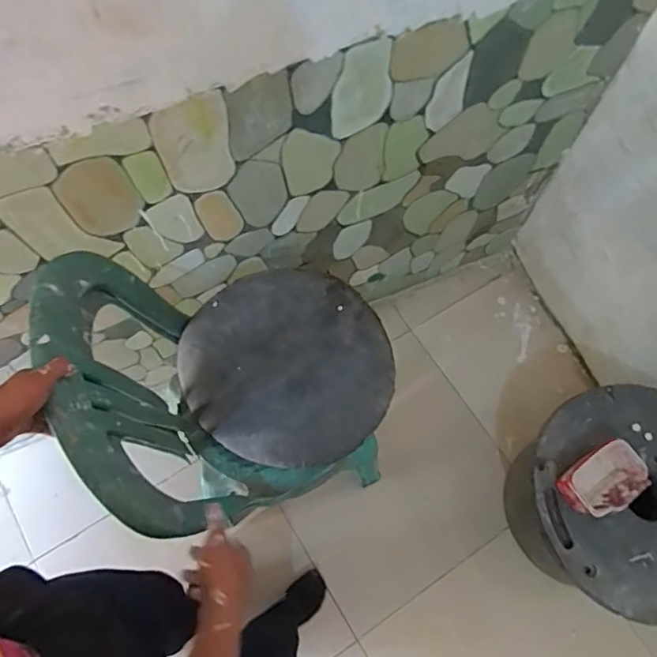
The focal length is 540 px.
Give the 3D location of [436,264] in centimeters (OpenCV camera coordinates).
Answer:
(33.3, -19.9, 168.2)

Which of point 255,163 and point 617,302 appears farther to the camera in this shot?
point 617,302

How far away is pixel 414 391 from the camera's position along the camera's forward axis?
1589 mm

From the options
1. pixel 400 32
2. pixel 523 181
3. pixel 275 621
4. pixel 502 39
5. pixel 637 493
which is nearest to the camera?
pixel 400 32

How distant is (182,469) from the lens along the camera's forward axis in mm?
1502

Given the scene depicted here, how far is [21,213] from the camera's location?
802 mm

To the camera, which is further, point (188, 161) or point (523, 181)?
point (523, 181)

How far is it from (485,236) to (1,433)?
141.4cm

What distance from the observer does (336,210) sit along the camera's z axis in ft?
3.829

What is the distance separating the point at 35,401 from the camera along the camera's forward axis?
59.6 cm

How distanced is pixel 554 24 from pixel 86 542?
5.198ft

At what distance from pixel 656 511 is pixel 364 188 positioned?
3.060ft

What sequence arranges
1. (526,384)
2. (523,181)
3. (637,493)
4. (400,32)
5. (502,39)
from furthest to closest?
(526,384) > (523,181) > (637,493) > (502,39) > (400,32)

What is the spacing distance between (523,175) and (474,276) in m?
0.448

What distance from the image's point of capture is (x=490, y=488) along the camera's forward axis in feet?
4.830

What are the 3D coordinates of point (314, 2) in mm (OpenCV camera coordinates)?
(-18, -416, 694)

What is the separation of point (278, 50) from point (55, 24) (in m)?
0.279

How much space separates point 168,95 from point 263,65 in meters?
0.138

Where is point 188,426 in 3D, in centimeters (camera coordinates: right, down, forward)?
(-27.2, 18.9, 105.5)

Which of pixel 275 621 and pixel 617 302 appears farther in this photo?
pixel 617 302

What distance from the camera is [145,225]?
37.26 inches

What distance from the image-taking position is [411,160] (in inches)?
44.63

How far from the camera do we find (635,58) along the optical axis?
1.109 meters
